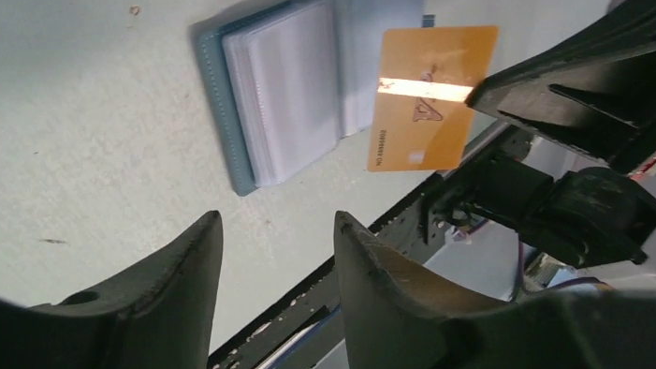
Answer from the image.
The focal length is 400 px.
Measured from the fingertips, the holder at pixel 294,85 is 9.8 centimeters away.
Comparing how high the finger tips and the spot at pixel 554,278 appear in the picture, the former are higher.
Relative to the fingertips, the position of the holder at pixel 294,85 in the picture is higher.
